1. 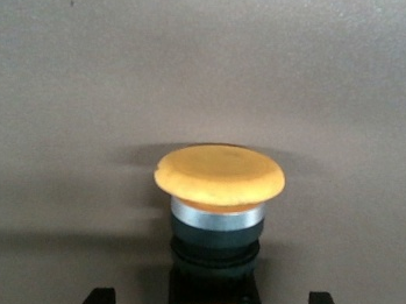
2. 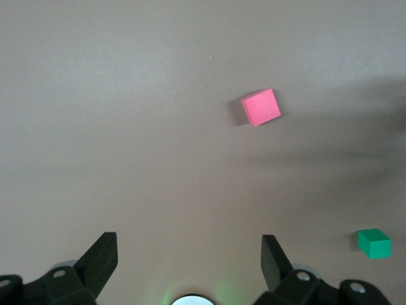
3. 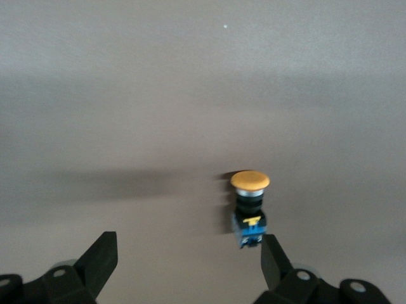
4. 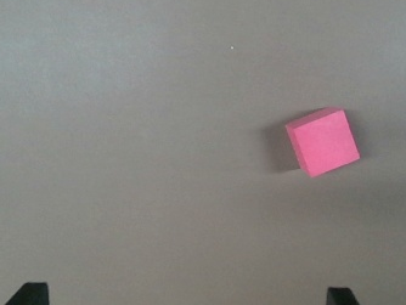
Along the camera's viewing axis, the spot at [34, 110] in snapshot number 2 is 57.6 cm out.
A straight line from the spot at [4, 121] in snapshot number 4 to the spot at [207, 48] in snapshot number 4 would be 26.6 cm long.
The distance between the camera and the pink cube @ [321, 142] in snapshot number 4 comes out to 52.0 cm.
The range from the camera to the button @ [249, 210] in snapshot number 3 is 25.3 cm.
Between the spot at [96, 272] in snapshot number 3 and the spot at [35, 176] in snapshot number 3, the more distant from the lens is the spot at [35, 176] in snapshot number 3.
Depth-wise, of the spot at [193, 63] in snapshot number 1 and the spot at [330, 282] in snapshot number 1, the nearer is the spot at [193, 63] in snapshot number 1.
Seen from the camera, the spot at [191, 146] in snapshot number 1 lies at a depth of 15.3 cm.
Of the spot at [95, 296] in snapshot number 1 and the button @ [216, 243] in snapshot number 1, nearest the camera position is the button @ [216, 243] in snapshot number 1.
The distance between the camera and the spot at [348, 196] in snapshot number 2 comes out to 61.5 cm.
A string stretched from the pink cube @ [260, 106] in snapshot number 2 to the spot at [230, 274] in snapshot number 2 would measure 46.2 cm.
